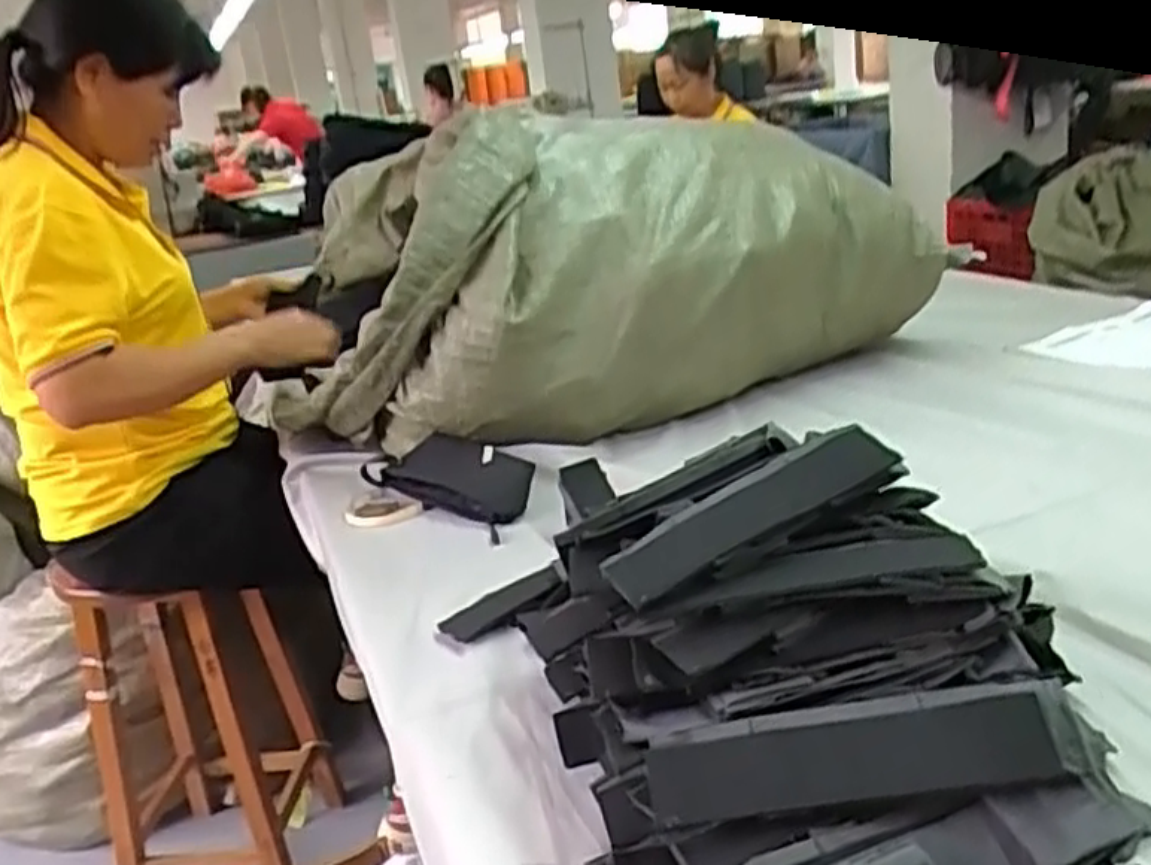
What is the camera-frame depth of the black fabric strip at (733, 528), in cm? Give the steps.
Opposite edges: (608, 583), (882, 443)
Actual size across the line of sight ≈ 18.0 cm
Size in pixels = √((882 - 608)² + (583 - 443)²) = 308 px
Focal length ≈ 980 px
Distance = focal length × actual size / size in pixels = 980 × 18.0 / 308 = 57.3 cm
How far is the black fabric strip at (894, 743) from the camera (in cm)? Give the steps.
Opposite edges: (646, 779), (1078, 726)
Actual size across the line of sight ≈ 20.9 cm
Size in pixels = √((1078 - 646)² + (779 - 726)²) = 435 px
Distance = focal length × actual size / size in pixels = 980 × 20.9 / 435 = 47.1 cm
